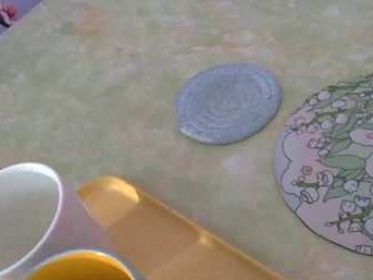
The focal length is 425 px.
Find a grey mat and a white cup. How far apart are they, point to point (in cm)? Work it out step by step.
Grey mat: at (229, 103), depth ≈ 40.8 cm
White cup: at (11, 223), depth ≈ 29.1 cm
Difference across the image ≈ 18.2 cm
Depth difference = 40.8 - 29.1 = 11.7 cm
Straight-line distance = √(difference across the image² + depth difference²) = √(18.2² + 11.7²) = 21.6 cm
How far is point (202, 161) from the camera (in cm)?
38.2
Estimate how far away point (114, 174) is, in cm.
40.2
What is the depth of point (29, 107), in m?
0.502
